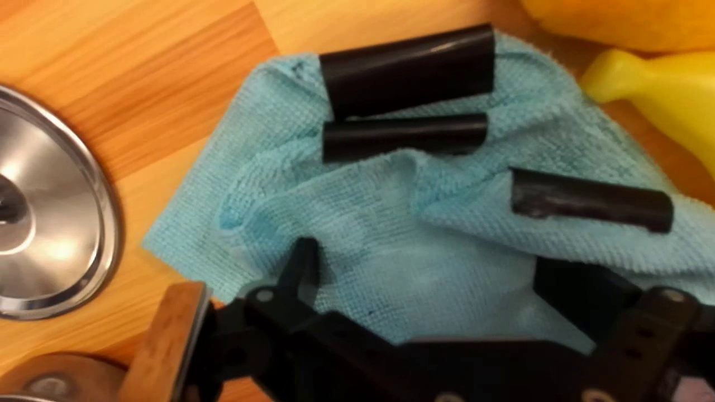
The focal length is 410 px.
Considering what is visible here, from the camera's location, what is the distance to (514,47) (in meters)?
0.118

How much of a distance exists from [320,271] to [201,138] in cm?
6.7

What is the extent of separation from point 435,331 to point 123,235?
133mm

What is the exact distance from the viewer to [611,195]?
0.118 m

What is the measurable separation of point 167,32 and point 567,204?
14.1 cm

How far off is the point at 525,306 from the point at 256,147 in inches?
4.42

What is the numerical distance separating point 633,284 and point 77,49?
195mm

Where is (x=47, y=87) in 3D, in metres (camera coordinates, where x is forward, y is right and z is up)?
(0.150, -0.113, 0.042)

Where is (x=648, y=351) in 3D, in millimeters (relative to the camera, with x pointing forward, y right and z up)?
(84, 59, -31)

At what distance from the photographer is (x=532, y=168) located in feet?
0.425

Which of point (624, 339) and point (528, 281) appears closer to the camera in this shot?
point (624, 339)

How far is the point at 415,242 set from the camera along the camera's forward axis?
0.480 ft

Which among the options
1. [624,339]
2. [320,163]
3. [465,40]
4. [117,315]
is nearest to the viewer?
[624,339]

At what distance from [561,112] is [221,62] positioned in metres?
0.112

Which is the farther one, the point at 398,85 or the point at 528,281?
the point at 528,281

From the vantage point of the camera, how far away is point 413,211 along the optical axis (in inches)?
5.33

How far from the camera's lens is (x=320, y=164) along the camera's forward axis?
0.139 meters

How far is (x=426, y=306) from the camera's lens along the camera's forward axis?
0.153m

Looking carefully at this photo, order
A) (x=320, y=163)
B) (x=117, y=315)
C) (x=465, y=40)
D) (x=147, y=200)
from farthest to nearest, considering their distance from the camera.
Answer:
(x=117, y=315)
(x=147, y=200)
(x=320, y=163)
(x=465, y=40)

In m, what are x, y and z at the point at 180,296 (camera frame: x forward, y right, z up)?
(0.108, -0.046, -0.025)

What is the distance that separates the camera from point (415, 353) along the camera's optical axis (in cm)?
8.4

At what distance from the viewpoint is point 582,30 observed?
11.3 cm
